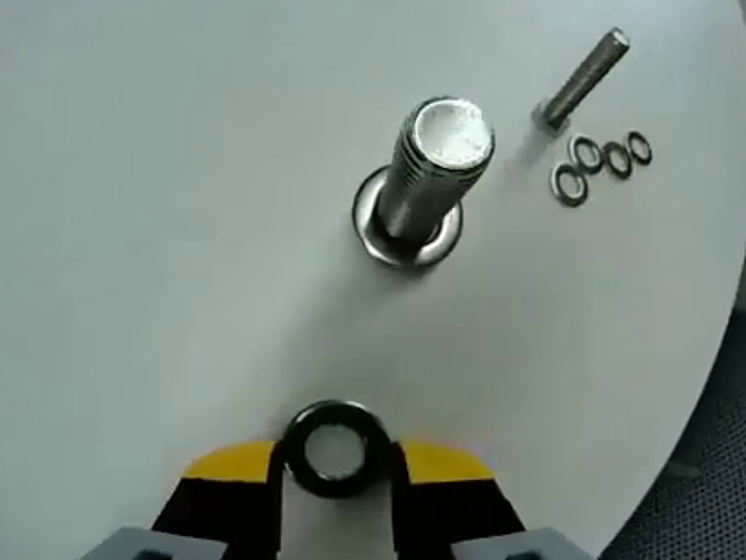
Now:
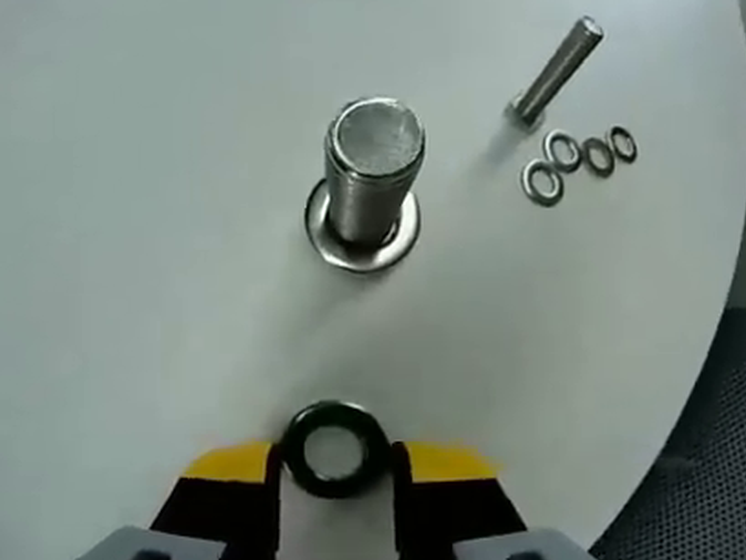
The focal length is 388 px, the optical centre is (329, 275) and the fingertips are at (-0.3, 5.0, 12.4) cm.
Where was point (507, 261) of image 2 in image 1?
[536, 260]
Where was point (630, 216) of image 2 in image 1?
[645, 218]
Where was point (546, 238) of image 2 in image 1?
[569, 239]
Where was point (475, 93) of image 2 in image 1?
[504, 98]
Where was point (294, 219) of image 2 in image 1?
[335, 217]
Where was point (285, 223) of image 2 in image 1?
[322, 222]
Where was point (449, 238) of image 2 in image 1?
[480, 237]
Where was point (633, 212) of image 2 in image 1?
[648, 215]
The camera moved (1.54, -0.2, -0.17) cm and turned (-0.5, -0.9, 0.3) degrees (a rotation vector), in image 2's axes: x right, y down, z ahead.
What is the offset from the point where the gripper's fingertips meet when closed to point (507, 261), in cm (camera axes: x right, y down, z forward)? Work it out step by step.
In image 1: (536, 260)
Lens distortion: too large to triangulate
Estimated depth: about 13.3 cm
Right of the camera: about 6.6 cm
Down from the camera: about -0.5 cm
Offset = (right, down, depth) - fingertips = (6.6, -0.5, 13.3) - (-0.3, 5.0, 12.4) = (6.9, -5.5, 0.9) cm
Between the fingers? no
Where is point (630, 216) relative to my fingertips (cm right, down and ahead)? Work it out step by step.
In image 1: (645, 218)
Lens distortion: too large to triangulate
Estimated depth: about 13.4 cm
Right of the camera: about 13.5 cm
Down from the camera: about -2.7 cm
Offset = (right, down, depth) - fingertips = (13.5, -2.7, 13.4) - (-0.3, 5.0, 12.4) = (13.8, -7.7, 1.0) cm
Between the fingers? no
